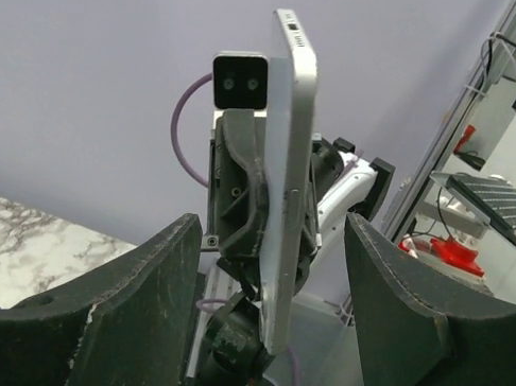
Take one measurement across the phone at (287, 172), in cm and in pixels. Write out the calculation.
Physical size ≈ 14.6 cm
Edges: (279, 353), (295, 15)
Size in pixels = √((295 − 279)² + (353 − 15)²) = 338 px
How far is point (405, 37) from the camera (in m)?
0.716
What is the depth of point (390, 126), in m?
0.768
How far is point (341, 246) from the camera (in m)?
0.835
